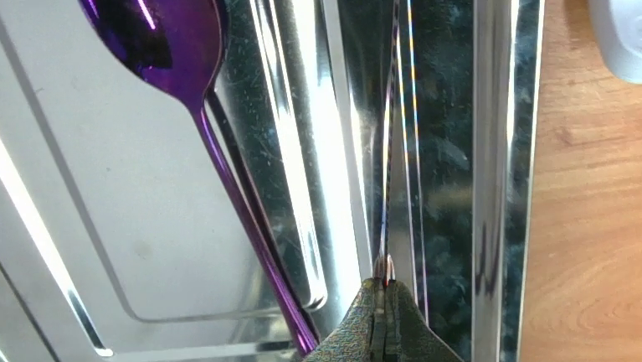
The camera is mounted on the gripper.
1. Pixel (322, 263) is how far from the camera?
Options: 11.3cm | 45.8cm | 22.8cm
22.8cm
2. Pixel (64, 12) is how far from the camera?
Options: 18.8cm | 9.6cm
18.8cm
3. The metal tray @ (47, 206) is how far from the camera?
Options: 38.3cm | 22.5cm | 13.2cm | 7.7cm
22.5cm
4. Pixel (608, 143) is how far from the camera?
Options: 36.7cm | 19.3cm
19.3cm
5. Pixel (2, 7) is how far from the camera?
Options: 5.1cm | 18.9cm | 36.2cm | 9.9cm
18.9cm
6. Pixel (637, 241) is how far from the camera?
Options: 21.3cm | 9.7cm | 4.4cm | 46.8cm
21.3cm
